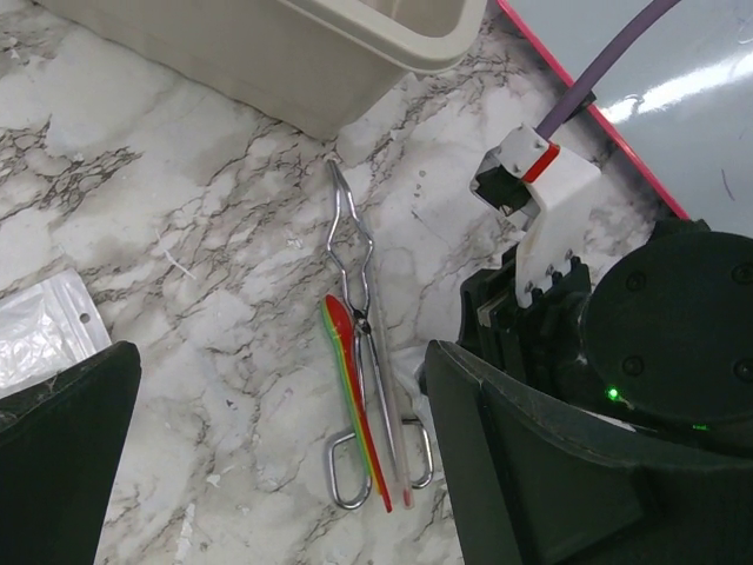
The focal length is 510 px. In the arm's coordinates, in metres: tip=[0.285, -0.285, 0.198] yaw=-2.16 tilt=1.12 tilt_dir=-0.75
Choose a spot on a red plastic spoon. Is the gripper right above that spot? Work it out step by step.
Red plastic spoon: pixel (350, 364)
Where the gripper would land: (204, 380)
Gap right in the image ≈ 0.095 m
Gap up in the image ≈ 0.011 m
Image right, in the arm's axes = (cos(yaw), sin(yaw)) = (cos(-2.16), sin(-2.16)) = (-0.556, -0.831)
Image up, in the arm's axes = (-sin(yaw), cos(yaw)) = (0.831, -0.556)
Move = gap right × image right + gap up × image up = 0.095 × (-0.556, -0.831) + 0.011 × (0.831, -0.556) = (-0.044, -0.085) m
New position = tip + move = (0.285, -0.285) + (-0.044, -0.085) = (0.241, -0.370) m
Distance to move = √((-0.044)² + (-0.085)²) = 0.096 m
Lined up (within 0.02 m)? 0.096 ≥ 0.02, so no
